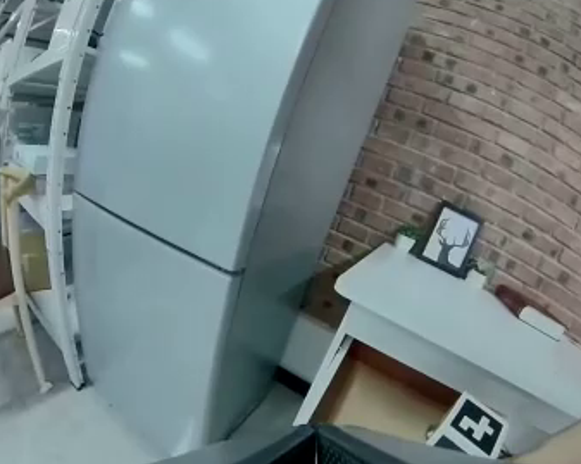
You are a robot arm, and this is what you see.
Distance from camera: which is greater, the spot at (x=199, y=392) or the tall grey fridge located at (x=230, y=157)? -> the spot at (x=199, y=392)
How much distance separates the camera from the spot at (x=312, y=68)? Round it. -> approx. 37 centimeters
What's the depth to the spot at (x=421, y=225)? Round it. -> approx. 81 centimeters
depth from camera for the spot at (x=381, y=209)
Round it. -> approx. 86 centimeters
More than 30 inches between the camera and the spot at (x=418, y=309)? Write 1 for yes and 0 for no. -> 0
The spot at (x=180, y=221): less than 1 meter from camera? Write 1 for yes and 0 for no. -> 1
